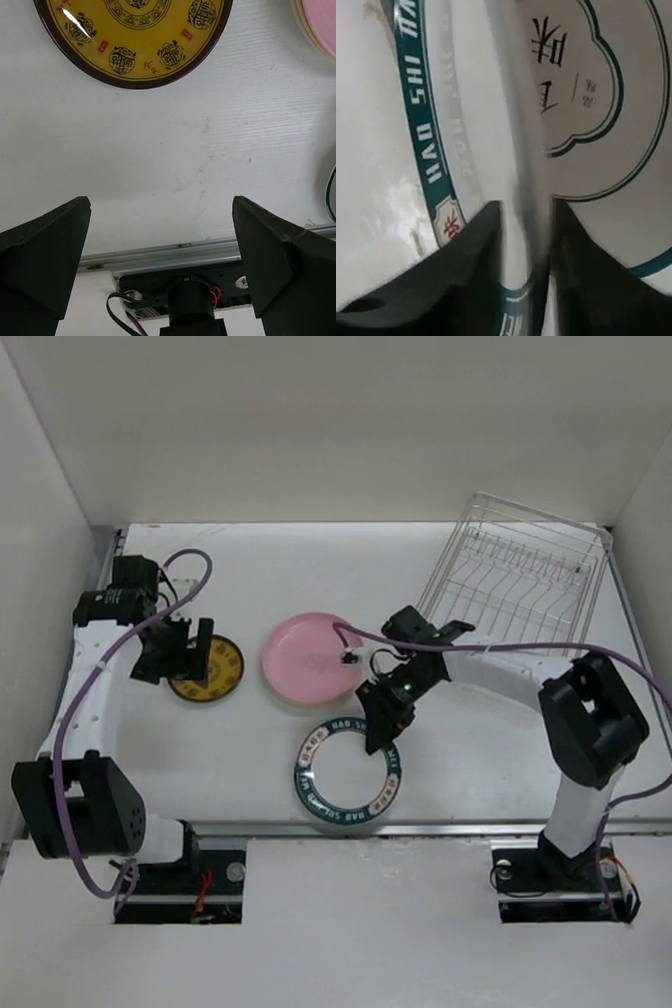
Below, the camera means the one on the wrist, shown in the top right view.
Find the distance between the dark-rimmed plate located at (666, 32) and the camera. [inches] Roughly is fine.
~7 in
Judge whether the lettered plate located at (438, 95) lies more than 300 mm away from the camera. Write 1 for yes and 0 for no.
0
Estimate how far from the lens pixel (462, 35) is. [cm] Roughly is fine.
~22 cm
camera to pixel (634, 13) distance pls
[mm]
~171 mm
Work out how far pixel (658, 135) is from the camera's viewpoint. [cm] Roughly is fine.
~18 cm
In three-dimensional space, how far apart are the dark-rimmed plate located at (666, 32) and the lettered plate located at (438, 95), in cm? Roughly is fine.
~12 cm
